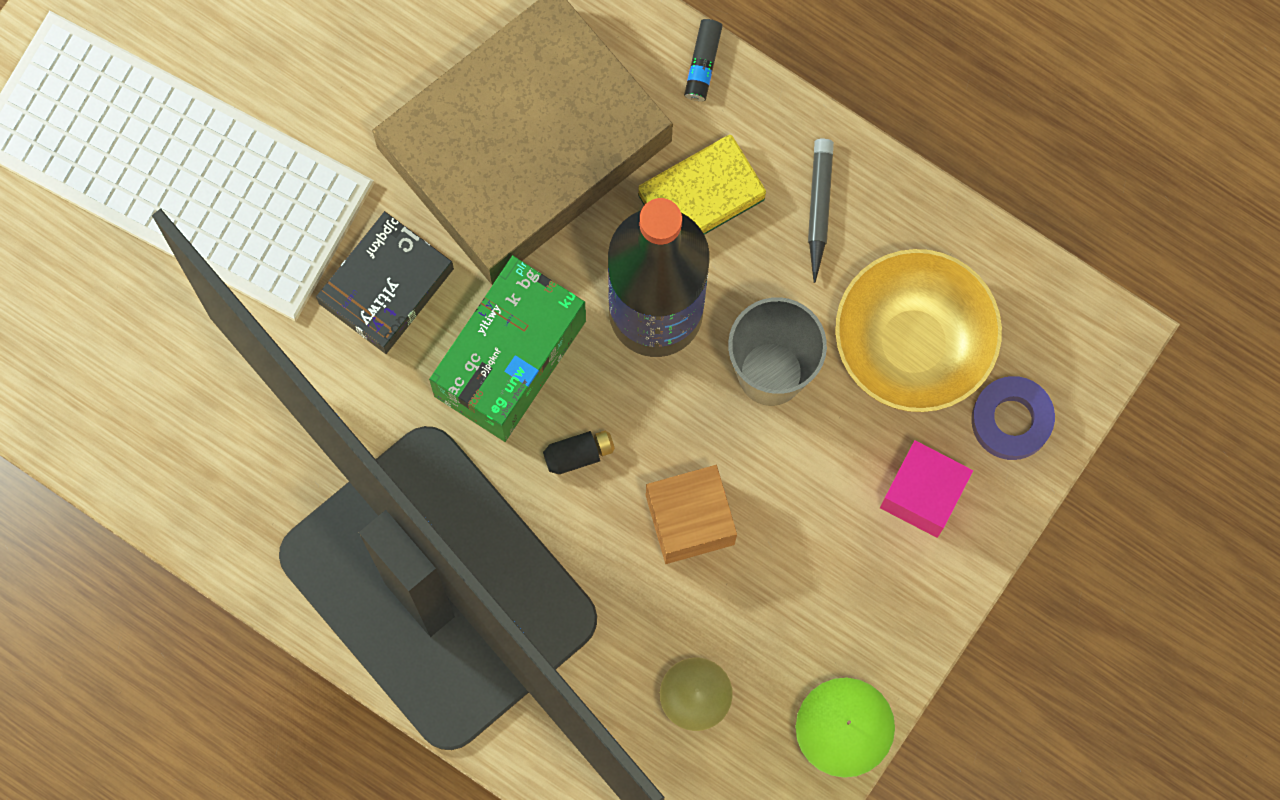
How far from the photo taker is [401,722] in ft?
8.35

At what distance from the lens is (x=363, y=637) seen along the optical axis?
8.358ft

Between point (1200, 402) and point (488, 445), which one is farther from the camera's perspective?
point (1200, 402)

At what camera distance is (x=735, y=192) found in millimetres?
2603

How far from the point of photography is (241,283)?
2597mm

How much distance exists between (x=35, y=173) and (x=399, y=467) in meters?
0.38

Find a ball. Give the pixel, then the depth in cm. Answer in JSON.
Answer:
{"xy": [696, 694], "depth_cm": 249.4}

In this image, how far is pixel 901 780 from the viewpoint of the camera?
131.64 inches

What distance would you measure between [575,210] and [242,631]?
936 mm

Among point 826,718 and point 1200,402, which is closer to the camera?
point 826,718

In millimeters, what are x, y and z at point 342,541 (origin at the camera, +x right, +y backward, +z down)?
(-235, -2562, 112)

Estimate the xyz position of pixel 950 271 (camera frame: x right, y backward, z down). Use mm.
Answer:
(247, -2586, -102)

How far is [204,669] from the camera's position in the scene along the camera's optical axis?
11.027ft

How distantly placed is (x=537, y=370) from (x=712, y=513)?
17.5cm

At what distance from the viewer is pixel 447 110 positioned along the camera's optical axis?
2.58 meters

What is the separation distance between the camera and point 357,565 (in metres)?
2.56

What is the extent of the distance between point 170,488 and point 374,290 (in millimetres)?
226
